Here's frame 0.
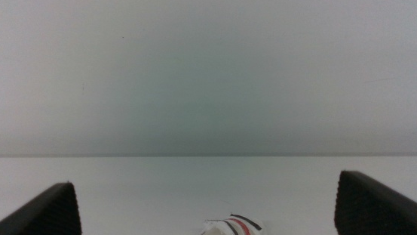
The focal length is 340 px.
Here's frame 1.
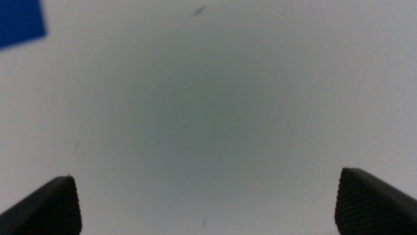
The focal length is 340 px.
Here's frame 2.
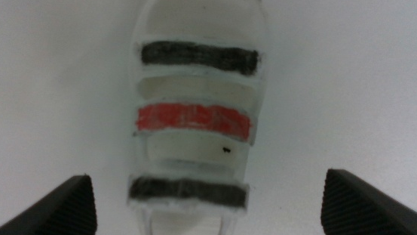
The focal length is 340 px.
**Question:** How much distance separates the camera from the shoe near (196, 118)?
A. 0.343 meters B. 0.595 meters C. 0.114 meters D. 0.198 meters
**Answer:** C. 0.114 meters

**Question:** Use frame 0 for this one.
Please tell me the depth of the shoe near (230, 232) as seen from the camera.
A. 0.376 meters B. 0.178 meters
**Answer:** A. 0.376 meters

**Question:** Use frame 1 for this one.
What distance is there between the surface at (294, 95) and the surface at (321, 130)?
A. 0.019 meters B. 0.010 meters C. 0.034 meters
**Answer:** C. 0.034 meters

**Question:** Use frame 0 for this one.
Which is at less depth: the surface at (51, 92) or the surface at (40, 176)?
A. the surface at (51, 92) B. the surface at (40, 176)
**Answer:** B. the surface at (40, 176)

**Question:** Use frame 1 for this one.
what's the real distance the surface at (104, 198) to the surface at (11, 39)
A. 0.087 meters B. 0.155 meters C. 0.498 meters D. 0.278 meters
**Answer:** B. 0.155 meters

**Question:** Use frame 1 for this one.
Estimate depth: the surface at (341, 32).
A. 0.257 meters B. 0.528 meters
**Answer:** A. 0.257 meters

